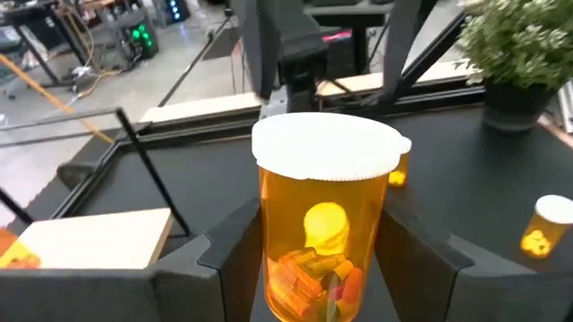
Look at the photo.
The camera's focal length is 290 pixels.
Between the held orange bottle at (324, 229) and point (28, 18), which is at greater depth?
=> point (28, 18)
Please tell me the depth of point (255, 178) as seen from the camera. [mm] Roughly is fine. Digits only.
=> 436
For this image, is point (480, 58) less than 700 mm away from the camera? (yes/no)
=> yes
